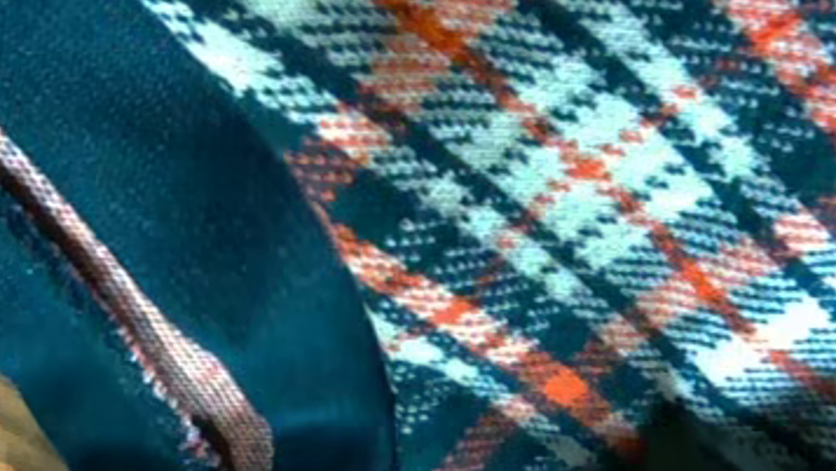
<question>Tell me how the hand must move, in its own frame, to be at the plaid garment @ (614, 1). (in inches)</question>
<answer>The plaid garment @ (614, 1) is 1.0 inches to the right, 2.2 inches up and 0.2 inches back.</answer>
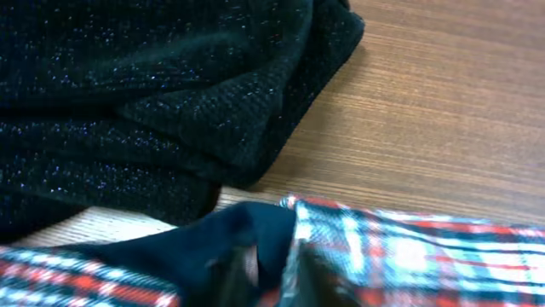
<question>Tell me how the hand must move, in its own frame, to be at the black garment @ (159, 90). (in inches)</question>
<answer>The black garment @ (159, 90) is 2.1 inches to the left, 1.7 inches up and 2.3 inches forward.</answer>
